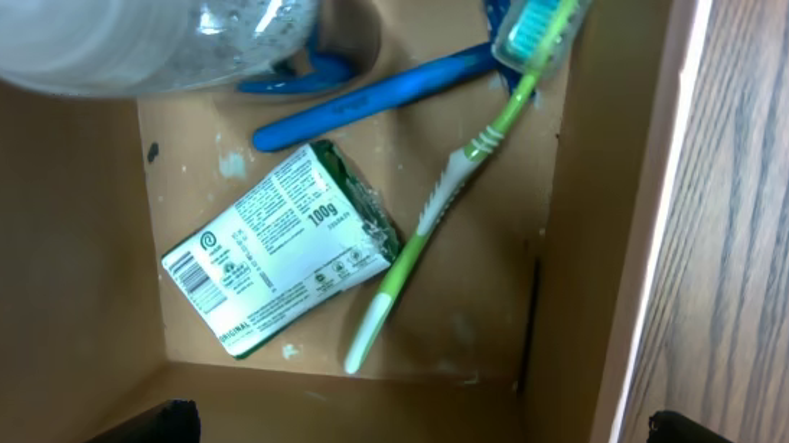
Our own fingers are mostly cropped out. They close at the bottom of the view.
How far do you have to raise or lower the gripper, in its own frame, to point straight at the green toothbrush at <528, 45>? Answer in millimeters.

Go 68 millimeters up.

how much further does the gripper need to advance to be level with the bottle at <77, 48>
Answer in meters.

0.018 meters forward.

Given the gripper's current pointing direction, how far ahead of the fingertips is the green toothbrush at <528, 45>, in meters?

That'd be 0.106 meters.

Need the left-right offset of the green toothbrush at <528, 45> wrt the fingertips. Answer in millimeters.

Best guess: 38 millimeters right.

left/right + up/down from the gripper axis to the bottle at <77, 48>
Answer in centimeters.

Go 5.9 centimeters left and 7.0 centimeters up.

